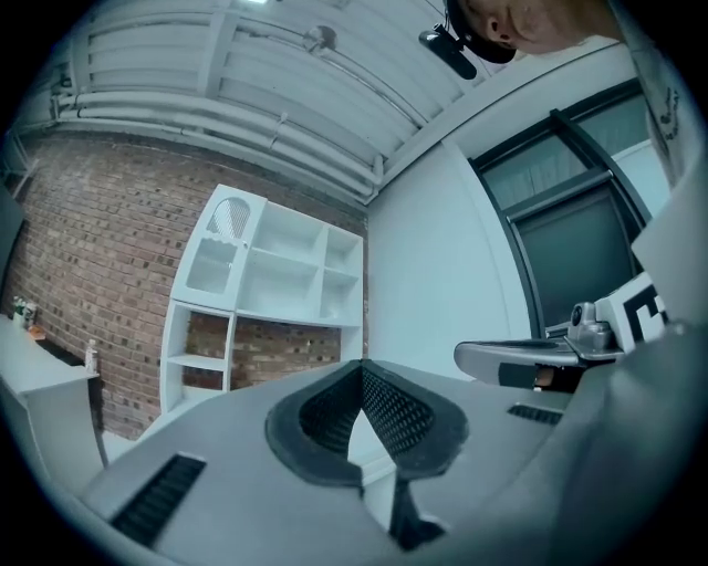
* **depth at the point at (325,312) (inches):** 37.2
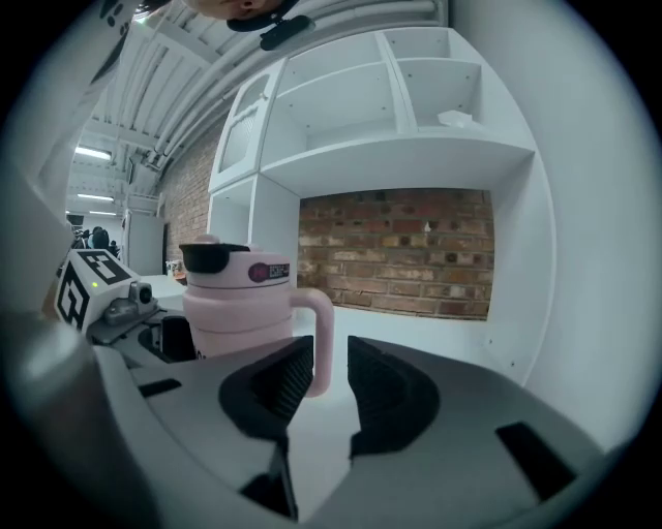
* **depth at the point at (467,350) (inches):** 13.4
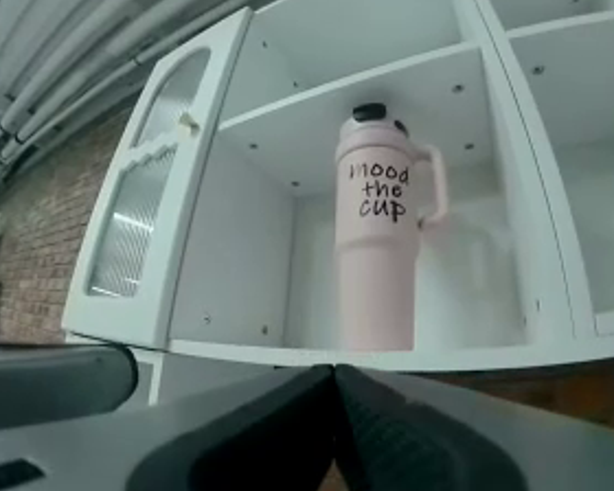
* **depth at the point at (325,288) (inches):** 22.6
